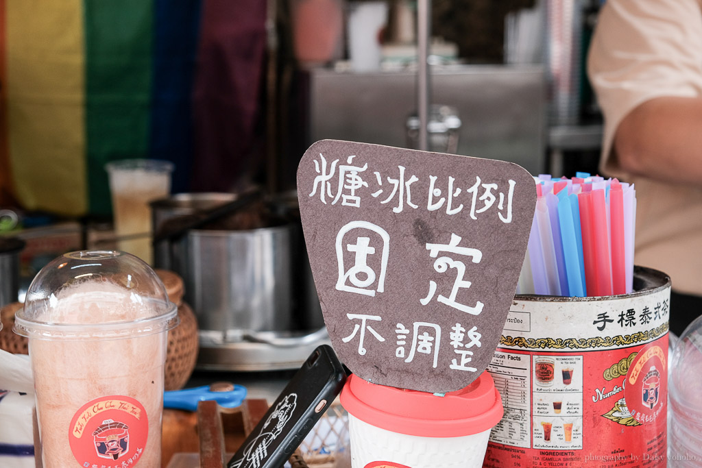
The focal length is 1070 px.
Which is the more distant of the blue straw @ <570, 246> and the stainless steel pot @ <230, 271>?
the stainless steel pot
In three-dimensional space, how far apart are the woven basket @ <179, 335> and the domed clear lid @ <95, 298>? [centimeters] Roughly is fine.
22 centimeters
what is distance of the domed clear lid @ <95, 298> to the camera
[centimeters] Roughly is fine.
74 centimeters
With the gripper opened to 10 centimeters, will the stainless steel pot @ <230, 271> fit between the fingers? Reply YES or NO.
NO
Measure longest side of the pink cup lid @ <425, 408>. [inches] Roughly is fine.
4 inches
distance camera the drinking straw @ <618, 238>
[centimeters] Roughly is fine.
68 centimeters
